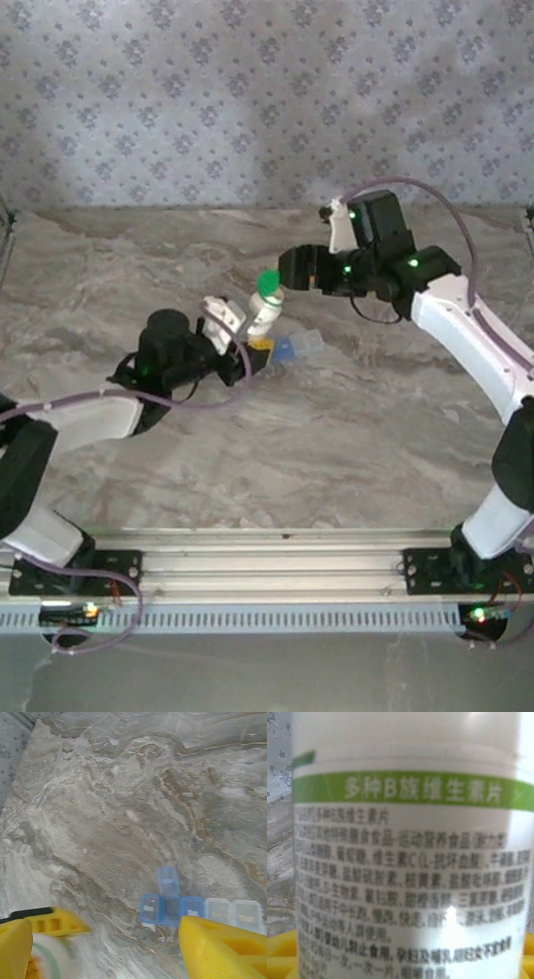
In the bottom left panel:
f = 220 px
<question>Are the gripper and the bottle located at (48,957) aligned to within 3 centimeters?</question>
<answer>No.</answer>
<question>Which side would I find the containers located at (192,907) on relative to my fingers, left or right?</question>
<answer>right</answer>
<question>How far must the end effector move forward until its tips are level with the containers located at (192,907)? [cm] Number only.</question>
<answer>14.3</answer>
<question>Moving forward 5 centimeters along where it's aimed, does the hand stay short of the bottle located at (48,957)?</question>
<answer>No.</answer>
